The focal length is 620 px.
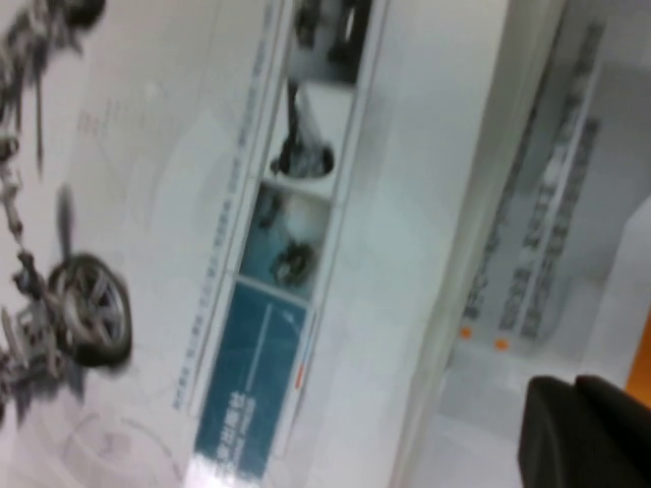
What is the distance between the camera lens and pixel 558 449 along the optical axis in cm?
9.4

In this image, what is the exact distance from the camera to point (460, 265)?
0.16 metres

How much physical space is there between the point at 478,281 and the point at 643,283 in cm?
3.8

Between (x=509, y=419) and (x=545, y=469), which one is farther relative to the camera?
(x=509, y=419)

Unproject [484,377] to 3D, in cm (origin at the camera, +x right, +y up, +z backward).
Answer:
(4.2, -3.1, -16.1)

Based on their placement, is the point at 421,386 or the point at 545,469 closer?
the point at 545,469

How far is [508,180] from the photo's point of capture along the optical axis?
15.8 cm

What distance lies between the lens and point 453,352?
6.43 inches

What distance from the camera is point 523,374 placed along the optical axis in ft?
0.52

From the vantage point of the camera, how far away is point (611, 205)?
0.483 ft

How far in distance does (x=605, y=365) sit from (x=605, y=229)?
0.108 ft

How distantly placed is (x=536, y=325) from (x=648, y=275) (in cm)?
2.8

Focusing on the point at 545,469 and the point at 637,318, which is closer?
the point at 545,469

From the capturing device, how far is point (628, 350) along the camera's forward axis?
148 millimetres

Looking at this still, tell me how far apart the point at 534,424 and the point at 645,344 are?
0.169 feet

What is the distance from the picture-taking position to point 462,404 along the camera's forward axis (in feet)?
0.54

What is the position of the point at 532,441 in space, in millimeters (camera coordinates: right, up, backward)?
(38, -33, -113)

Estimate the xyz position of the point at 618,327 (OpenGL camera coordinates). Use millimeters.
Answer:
(70, -17, -148)

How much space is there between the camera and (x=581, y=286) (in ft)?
0.49
